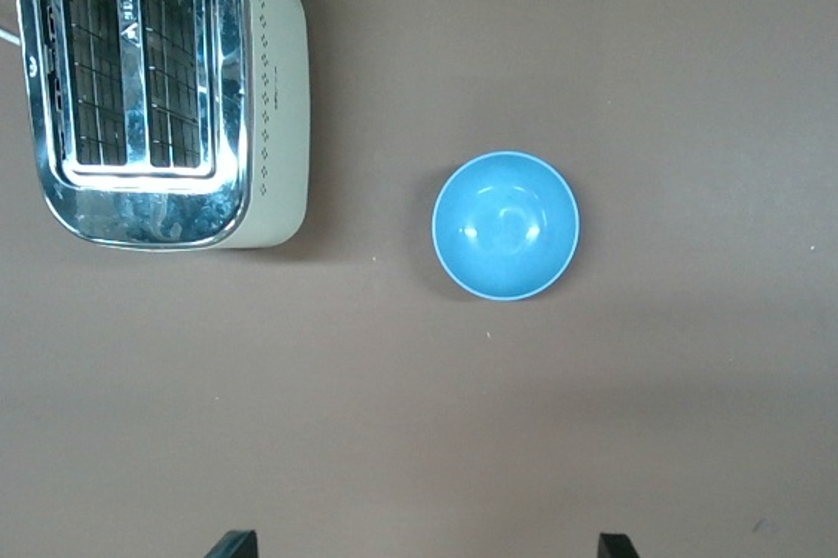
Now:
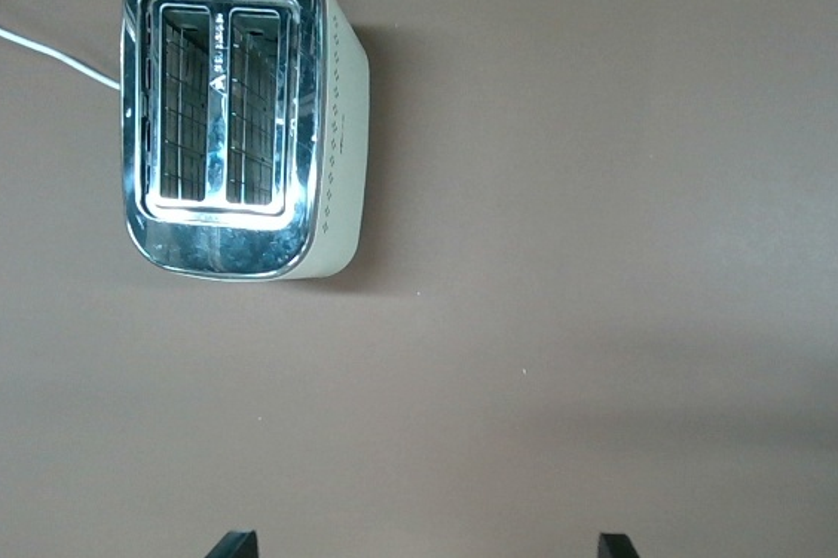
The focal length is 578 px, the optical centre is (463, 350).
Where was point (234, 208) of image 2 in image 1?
[159, 172]
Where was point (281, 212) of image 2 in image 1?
[211, 174]
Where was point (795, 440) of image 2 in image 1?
[766, 390]
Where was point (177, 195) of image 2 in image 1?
[99, 160]
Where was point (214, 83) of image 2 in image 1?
[126, 33]
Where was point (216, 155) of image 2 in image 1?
[134, 113]
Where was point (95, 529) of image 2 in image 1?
[53, 521]
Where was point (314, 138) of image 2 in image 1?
[241, 92]
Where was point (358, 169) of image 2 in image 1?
[300, 128]
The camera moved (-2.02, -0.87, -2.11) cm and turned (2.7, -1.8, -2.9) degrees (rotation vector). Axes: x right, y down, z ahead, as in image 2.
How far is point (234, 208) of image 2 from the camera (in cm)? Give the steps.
Match in image 1: (159, 172)
Lens distortion: small
With the camera's turn undone = (159, 172) rotated by (-2.7, 1.8, 2.9) degrees = (194, 190)
Disparity in x = 194 − 234 = -40 px
Pixels from centre = 194 − 463 = -269 px
Depth = (focal length × move right − pixels from centre × move ahead) / disparity = (578 × (-2.02) − (-269) × (-2.11)) / (-40) = (-1167.56 − 567.59) / (-40) = -1735.15 / (-40) = 43.4 cm
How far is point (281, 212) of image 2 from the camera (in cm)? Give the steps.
Match in image 1: (211, 174)
Lens distortion: small
With the camera's turn undone = (211, 174) rotated by (-2.7, 1.8, 2.9) degrees = (244, 194)
Disparity in x = 244 − 281 = -37 px
Pixels from centre = 244 − 463 = -219 px
Depth = (focal length × move right − pixels from centre × move ahead) / disparity = (578 × (-2.02) − (-219) × (-2.11)) / (-37) = (-1167.56 − 462.09) / (-37) = -1629.65 / (-37) = 44.0 cm
